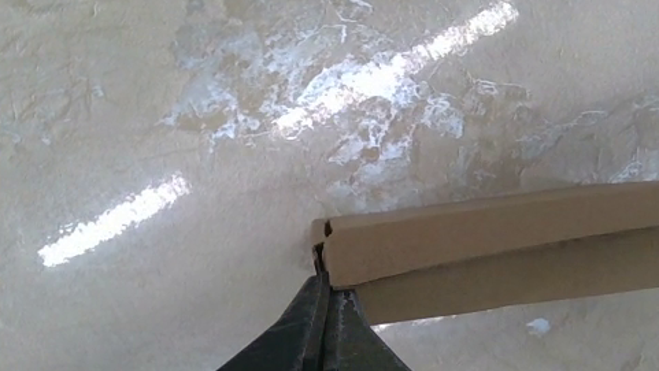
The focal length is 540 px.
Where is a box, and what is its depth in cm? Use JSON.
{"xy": [478, 255], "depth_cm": 14.1}
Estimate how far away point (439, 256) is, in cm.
14.1
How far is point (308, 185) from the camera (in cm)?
23.3
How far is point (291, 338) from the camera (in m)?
0.099
